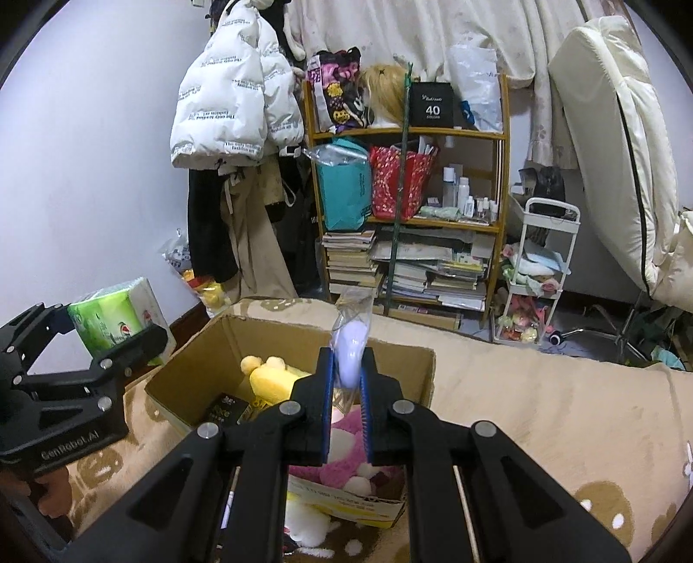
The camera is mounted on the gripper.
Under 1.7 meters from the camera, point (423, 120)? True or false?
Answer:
True.
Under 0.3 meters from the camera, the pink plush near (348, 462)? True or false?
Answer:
True.
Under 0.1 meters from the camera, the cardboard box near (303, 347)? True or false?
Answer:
False.
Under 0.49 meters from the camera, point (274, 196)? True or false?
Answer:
False.
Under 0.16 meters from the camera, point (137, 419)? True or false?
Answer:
False.
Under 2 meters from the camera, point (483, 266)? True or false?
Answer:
True.
